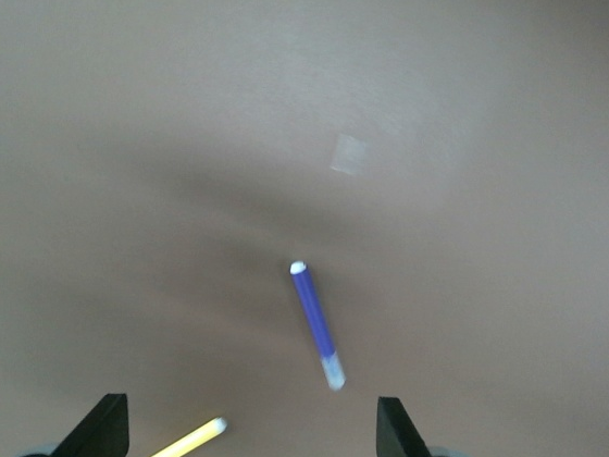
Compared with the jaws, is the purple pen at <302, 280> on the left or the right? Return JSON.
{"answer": "right"}
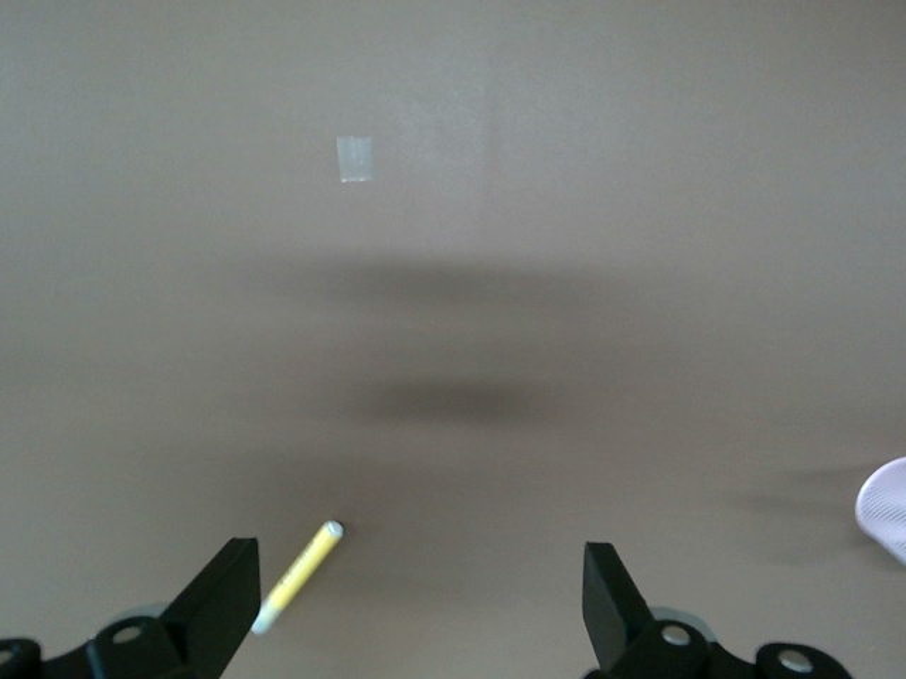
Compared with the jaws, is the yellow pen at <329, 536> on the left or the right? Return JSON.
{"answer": "left"}
